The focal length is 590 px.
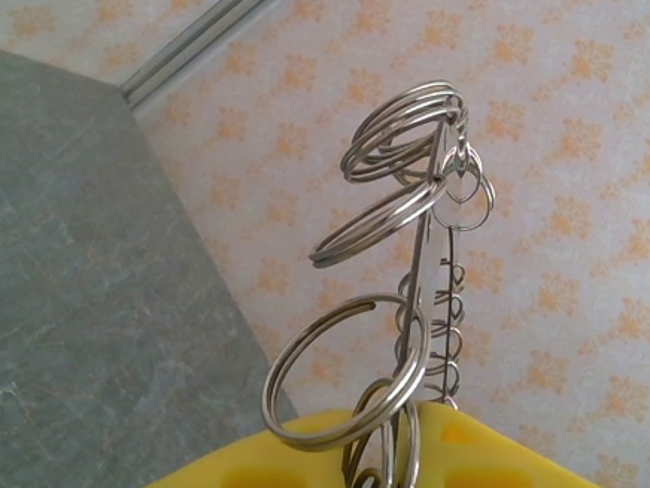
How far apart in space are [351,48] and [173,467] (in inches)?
21.33

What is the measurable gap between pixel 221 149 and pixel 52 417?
1.541 ft

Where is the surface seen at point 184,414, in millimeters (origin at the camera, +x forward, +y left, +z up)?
(576, 134, -162)

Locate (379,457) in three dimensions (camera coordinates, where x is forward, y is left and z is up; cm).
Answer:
(7.6, -0.7, -2.7)

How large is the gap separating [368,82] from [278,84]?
0.13 meters

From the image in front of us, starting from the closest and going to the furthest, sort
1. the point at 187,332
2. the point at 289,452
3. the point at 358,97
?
the point at 289,452 < the point at 187,332 < the point at 358,97

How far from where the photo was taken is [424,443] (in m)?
0.08

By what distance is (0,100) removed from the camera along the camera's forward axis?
24.04 inches

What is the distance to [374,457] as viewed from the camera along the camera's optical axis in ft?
0.25

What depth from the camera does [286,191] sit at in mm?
809

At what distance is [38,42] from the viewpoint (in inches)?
27.57

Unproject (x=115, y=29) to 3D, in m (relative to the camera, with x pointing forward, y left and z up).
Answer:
(0.752, 0.265, 0.273)

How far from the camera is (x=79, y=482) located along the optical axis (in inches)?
17.58

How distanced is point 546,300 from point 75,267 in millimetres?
520

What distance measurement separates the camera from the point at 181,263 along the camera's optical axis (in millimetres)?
716

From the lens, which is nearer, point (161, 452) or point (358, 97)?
point (161, 452)

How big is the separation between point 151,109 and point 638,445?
2.588 ft

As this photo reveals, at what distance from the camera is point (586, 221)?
26.63 inches

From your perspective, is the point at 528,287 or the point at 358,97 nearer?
the point at 528,287

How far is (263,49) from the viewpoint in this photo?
815 mm

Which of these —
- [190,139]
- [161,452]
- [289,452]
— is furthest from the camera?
[190,139]

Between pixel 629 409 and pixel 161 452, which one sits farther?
pixel 629 409

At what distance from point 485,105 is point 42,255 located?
516 millimetres
